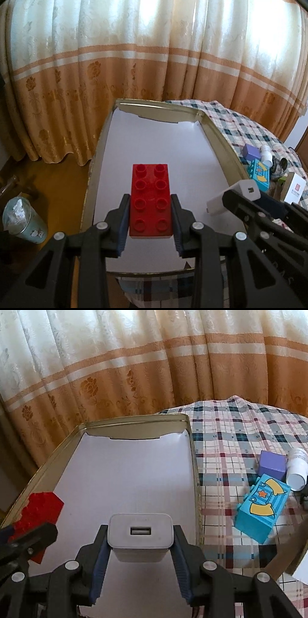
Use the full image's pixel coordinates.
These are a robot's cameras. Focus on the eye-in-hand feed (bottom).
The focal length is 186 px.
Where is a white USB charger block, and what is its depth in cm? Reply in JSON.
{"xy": [138, 534], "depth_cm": 11.0}
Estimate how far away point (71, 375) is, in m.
0.573
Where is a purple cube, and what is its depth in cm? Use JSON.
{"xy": [272, 464], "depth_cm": 19.3}
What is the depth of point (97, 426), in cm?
32.1
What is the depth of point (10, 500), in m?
1.176
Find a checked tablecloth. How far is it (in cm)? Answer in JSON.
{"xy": [242, 419], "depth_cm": 31.0}
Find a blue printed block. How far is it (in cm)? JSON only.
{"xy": [262, 510], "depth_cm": 14.2}
